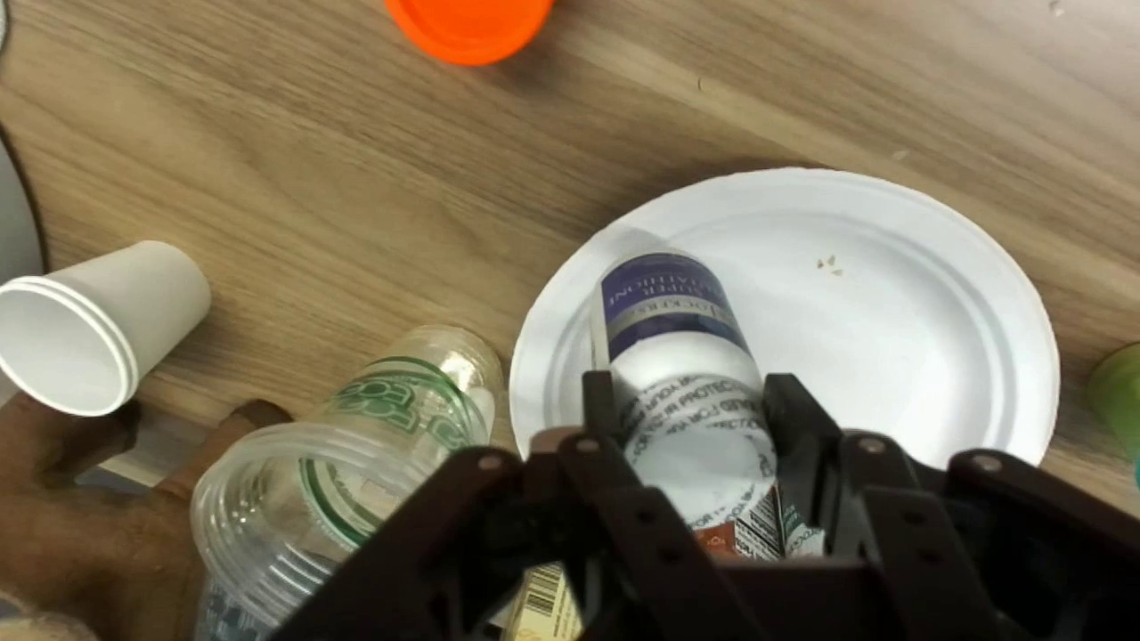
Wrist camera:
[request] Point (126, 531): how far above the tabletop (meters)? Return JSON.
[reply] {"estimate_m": 0.093}
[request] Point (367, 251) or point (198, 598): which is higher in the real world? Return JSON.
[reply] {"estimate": "point (198, 598)"}
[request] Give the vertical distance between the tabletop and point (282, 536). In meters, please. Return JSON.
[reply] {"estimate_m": 0.096}
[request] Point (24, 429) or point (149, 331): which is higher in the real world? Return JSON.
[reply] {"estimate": "point (24, 429)"}
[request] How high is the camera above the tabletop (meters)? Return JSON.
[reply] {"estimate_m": 0.250}
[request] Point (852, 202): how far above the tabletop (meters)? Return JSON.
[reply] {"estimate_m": 0.019}
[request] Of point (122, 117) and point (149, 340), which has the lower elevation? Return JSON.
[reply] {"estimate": "point (122, 117)"}
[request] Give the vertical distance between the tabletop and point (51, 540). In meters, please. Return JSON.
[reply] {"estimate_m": 0.105}
